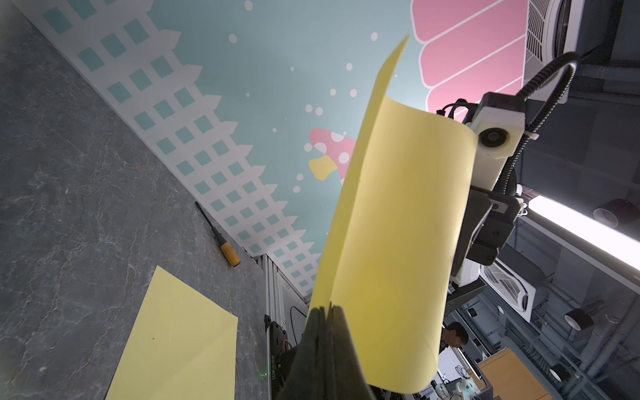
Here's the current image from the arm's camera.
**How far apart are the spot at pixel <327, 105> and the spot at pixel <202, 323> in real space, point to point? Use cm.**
49.4 centimetres

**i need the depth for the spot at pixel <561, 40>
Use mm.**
1451 millimetres

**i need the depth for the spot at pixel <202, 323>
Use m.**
0.358 metres

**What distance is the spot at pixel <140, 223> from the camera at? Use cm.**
33.8 centimetres

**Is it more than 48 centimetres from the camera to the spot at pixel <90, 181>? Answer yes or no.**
no

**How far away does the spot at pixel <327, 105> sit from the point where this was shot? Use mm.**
559 millimetres

